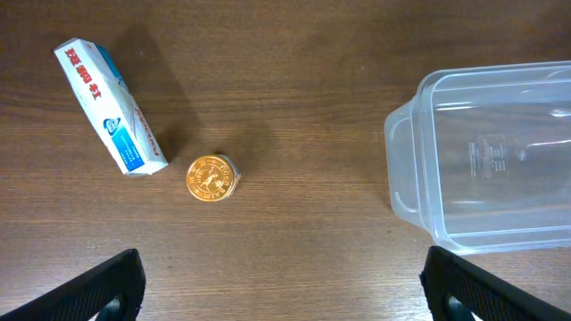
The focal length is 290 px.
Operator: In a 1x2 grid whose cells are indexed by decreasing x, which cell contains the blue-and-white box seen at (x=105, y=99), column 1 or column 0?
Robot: column 1
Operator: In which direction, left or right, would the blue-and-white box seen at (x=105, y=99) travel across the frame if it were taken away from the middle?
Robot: left
